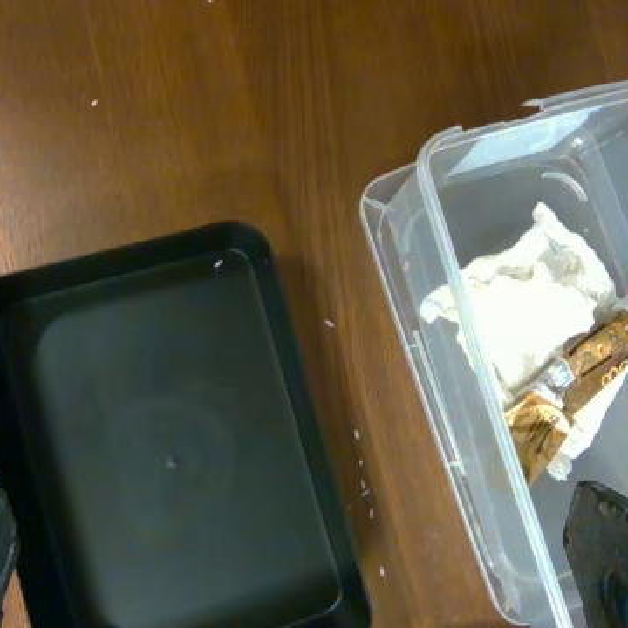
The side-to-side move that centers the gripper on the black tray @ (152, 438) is 9.3 cm left.
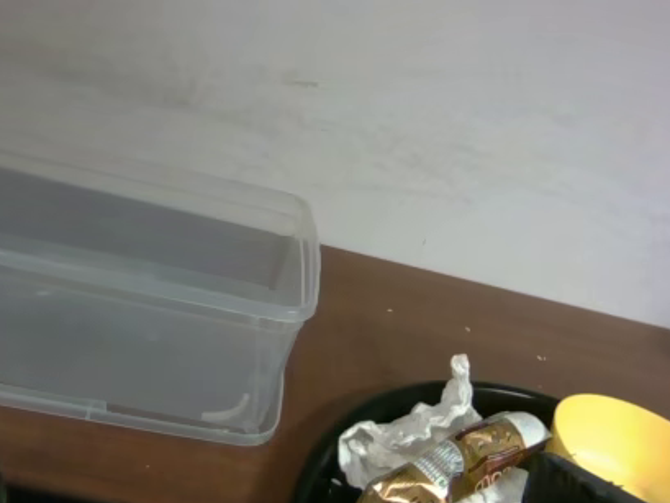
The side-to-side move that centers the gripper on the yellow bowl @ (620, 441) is 24.6 cm right.
